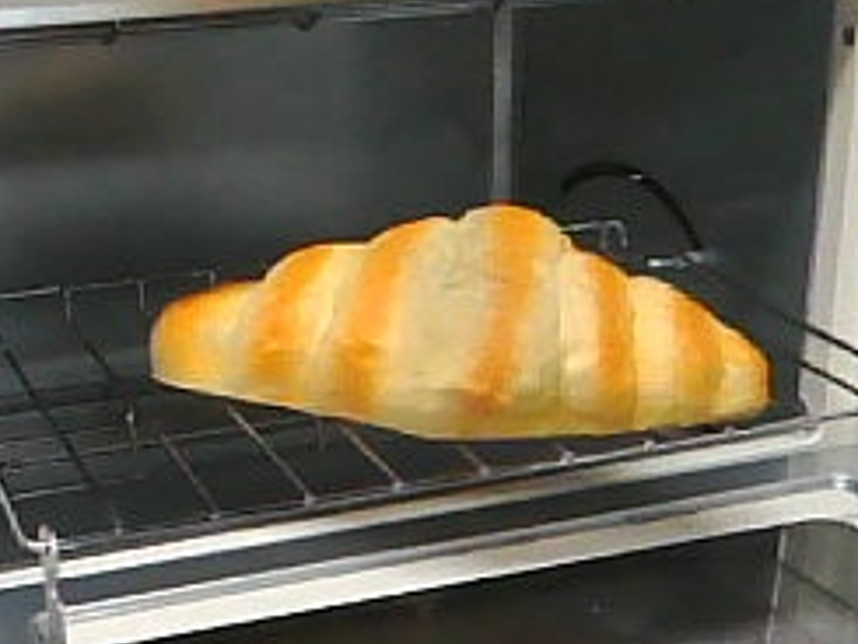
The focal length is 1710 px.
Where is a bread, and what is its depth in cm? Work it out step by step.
Pixel: (443, 327)
Edge pixels: (151, 335), (707, 312)
Apparent size = √((707 - 151)² + (335 - 312)²) = 556 px
Real size ≈ 14.2 cm
Depth = focal length × real size / apparent size = 1710 × 14.2 / 556 = 43.7 cm
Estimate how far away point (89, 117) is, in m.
0.606
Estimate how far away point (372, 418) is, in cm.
42.5
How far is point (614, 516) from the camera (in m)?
0.466
